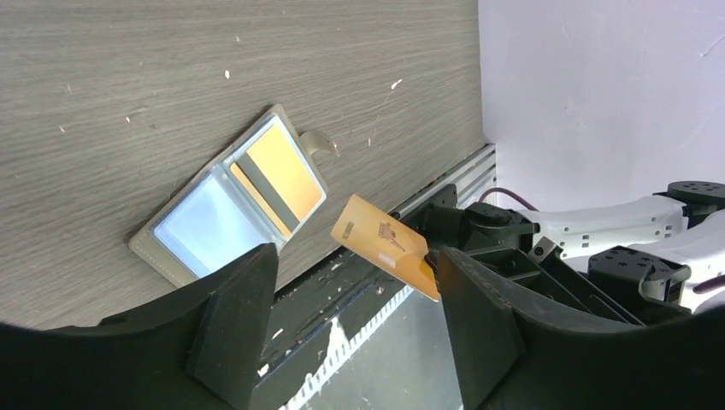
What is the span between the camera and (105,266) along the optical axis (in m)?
0.227

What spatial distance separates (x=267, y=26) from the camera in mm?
301

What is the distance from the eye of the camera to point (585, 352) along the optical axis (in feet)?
0.168

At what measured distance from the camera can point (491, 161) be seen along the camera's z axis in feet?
2.447

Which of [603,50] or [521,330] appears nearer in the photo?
[521,330]

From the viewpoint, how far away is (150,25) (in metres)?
0.232

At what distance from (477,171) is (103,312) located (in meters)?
0.618

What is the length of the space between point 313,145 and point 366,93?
10.6cm

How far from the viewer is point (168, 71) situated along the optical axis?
0.244 meters

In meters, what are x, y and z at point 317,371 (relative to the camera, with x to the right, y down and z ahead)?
(-0.048, 0.176, 0.392)

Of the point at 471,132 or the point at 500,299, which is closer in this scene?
the point at 500,299

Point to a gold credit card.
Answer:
(380,243)

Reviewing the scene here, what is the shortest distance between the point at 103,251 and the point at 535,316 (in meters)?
0.246

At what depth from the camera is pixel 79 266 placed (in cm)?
21.6

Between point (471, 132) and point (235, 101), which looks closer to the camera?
point (235, 101)

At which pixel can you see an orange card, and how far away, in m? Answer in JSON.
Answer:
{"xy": [286, 166], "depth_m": 0.315}

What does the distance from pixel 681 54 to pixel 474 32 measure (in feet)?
0.973

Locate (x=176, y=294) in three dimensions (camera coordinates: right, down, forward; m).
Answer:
(-0.046, 0.022, 0.092)

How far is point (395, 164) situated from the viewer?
47.5 cm
